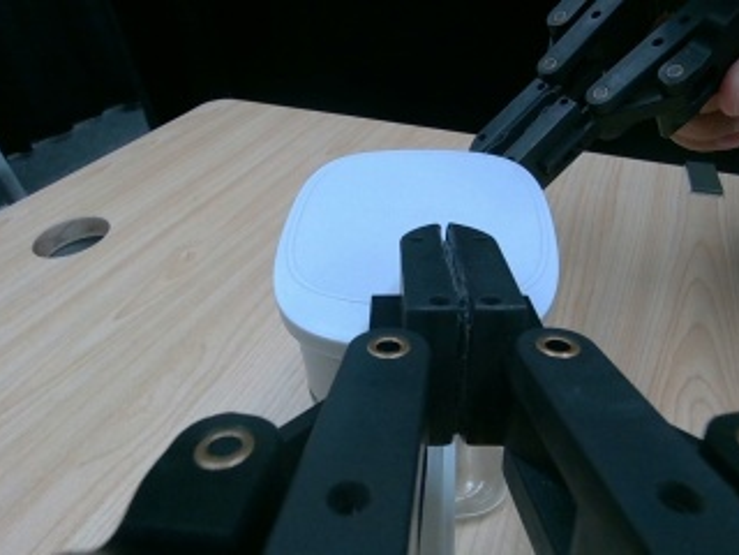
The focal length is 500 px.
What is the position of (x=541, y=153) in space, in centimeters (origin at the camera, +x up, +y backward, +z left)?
(4.4, -17.3, -6.1)

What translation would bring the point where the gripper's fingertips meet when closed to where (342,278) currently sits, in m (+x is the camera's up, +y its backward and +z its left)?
(0.002, 0.001, 0.024)

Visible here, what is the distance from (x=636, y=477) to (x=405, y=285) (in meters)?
0.05

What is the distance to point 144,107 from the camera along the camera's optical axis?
1.40 metres

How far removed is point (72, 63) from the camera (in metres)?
1.91

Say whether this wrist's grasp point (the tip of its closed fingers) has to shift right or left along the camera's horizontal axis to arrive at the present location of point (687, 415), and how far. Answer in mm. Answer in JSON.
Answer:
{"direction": "right", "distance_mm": 122}

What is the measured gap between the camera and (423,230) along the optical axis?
119 mm

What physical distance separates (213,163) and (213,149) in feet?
0.09

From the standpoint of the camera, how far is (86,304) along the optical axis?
308mm

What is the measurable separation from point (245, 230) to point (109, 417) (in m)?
0.15

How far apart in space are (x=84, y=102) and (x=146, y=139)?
1.83 m

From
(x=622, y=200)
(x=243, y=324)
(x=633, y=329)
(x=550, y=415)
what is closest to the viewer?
(x=550, y=415)

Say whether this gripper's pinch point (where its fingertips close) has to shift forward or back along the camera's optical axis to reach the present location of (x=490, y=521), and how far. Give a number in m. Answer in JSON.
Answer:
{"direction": "forward", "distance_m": 0.077}

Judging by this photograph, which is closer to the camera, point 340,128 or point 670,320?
point 670,320

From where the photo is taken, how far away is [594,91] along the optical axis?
0.16m

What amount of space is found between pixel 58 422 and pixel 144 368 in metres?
0.04

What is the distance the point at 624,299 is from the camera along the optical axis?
27.0 cm

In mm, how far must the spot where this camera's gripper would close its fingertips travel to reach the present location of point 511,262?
16

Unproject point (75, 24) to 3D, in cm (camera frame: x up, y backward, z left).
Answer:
(90.9, -187.5, 105.2)

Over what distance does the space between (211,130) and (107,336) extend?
27.1cm

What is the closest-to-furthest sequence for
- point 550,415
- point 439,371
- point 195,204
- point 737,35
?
point 550,415
point 439,371
point 737,35
point 195,204

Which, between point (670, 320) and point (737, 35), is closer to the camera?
point (737, 35)

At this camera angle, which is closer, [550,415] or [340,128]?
[550,415]

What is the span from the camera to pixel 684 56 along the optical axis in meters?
0.15

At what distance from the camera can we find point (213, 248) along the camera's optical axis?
341mm

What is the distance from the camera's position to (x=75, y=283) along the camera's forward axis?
0.32 meters

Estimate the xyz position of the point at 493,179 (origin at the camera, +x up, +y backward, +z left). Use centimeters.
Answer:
(2.9, -14.6, -3.7)
